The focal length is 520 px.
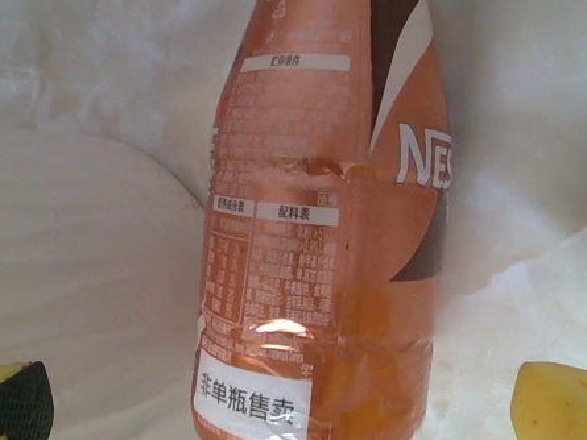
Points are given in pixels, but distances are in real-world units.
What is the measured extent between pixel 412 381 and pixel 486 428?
46mm

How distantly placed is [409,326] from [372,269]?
0.054ft

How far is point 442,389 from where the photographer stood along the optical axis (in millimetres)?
149

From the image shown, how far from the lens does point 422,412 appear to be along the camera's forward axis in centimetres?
11.8

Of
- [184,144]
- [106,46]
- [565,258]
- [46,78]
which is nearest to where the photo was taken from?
[565,258]

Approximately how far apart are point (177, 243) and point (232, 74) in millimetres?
71

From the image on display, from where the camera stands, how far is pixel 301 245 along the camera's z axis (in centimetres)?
10.3

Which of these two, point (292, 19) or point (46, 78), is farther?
point (46, 78)

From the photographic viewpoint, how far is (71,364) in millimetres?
129

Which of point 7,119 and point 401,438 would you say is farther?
point 7,119

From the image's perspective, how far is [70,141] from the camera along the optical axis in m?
0.18

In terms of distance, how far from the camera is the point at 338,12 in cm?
10.5

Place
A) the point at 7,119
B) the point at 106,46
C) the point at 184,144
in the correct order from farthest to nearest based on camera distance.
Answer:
the point at 7,119
the point at 106,46
the point at 184,144

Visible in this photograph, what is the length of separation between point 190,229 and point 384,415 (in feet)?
0.32

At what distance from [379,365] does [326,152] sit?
44 mm

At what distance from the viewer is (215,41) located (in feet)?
0.60

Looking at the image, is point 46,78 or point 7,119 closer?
point 46,78

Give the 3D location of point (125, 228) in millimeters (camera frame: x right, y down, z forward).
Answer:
(-53, 3, 162)

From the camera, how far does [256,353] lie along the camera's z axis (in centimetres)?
10.5

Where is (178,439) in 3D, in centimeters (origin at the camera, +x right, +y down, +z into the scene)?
(-3.1, 5.9, 14.2)

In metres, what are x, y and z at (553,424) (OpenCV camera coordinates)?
(0.041, 0.032, 0.084)

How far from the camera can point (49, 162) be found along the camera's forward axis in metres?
0.16

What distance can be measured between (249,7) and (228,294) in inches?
4.22
